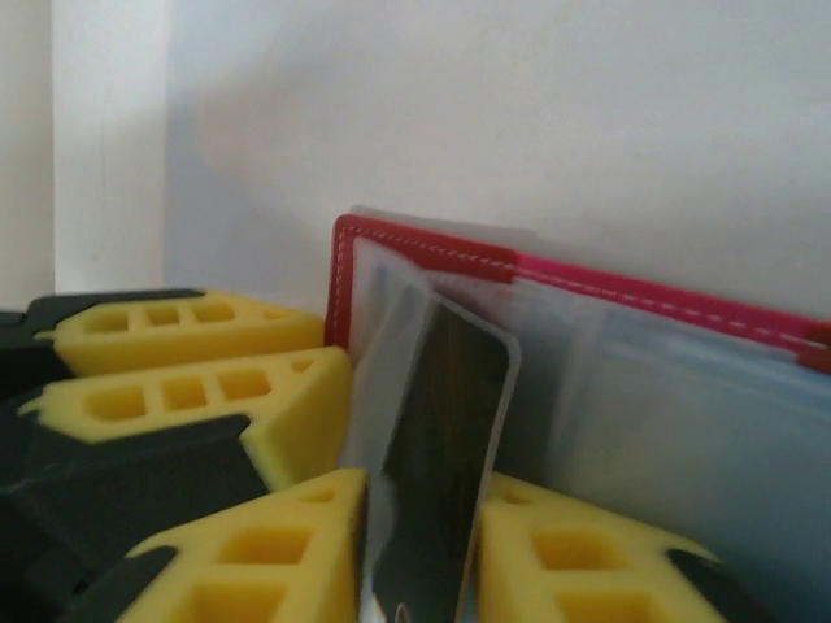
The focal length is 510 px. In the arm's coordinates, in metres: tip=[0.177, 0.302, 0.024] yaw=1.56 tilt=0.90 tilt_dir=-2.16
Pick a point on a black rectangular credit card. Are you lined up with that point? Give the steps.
Black rectangular credit card: pixel (448, 441)
Spot straight below the gripper: (420, 493)
Offset right in the picture ≈ 0.007 m
Offset up in the picture ≈ 0.011 m
Picture right, in the arm's axes = (cos(yaw), sin(yaw)) = (cos(1.56), sin(1.56)) = (0.011, 1.000)
Picture up, in the arm's axes = (-sin(yaw), cos(yaw)) = (-1.000, 0.011)
Move = offset right × picture right + offset up × picture up = 0.007 × (0.011, 1.000) + 0.011 × (-1.000, 0.011) = (-0.011, 0.007) m
Goal = tip + move = (0.177, 0.302) + (-0.011, 0.007) = (0.166, 0.309) m
Distance to move = √((-0.011)² + 0.007²) = 0.013 m
Lined up (within 0.02 m)? 0.013 < 0.02, so yes
